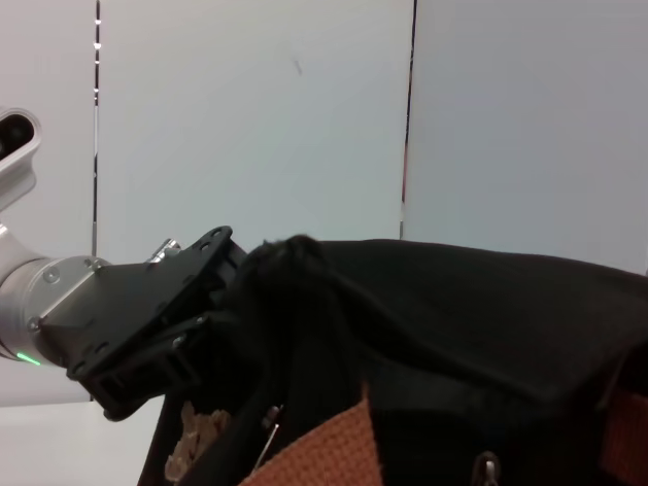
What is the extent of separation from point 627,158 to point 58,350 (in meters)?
0.54

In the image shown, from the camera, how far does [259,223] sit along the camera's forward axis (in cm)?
81.5

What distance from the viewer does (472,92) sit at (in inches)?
30.68

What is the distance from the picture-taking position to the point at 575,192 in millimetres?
659

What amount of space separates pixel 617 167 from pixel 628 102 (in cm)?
6.2

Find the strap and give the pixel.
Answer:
(304, 459)

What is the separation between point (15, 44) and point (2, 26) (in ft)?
0.07

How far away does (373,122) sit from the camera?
84.9cm

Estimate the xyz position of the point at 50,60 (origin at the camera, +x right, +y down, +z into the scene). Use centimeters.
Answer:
(-30.2, -20.3, 70.1)

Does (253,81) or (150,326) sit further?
(253,81)

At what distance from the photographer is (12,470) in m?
0.66

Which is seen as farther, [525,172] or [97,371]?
[525,172]

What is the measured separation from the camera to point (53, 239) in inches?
28.72

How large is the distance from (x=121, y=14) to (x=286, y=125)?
230mm

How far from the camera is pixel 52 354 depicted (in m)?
0.29

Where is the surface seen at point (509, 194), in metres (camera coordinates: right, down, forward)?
(0.219, -0.058, 0.737)

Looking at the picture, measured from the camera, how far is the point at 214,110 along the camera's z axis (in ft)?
2.54

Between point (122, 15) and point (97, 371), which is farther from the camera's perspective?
point (122, 15)
